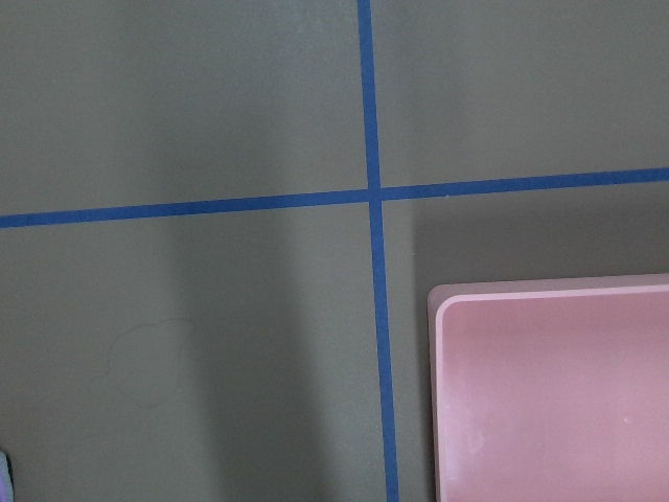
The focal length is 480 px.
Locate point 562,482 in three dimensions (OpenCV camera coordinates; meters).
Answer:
(0.184, 0.189, 0.390)

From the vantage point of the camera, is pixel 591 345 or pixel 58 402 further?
pixel 58 402

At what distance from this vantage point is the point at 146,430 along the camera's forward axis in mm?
407

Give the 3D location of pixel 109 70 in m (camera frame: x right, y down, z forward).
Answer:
(-0.182, -0.144, 0.387)

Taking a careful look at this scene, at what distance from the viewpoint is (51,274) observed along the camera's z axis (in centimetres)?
40.1

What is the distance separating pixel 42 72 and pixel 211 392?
29.5 cm

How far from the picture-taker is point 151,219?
0.394 m

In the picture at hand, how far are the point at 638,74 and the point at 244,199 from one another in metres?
0.319

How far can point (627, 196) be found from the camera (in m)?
0.374

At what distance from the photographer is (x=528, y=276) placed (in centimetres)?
38.2

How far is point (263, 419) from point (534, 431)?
22.0 centimetres

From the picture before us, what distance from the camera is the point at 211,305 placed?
1.301 ft

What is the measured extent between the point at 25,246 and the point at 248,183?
0.638 ft

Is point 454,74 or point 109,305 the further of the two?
point 109,305

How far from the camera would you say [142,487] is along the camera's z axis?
0.410 metres

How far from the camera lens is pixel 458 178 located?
380mm

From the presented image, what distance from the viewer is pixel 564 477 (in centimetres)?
39.0

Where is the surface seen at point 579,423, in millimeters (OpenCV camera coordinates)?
(195, 139, 386)

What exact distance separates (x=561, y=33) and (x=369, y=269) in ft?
0.763

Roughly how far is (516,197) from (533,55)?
0.108 metres

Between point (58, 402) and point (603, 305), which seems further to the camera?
point (58, 402)
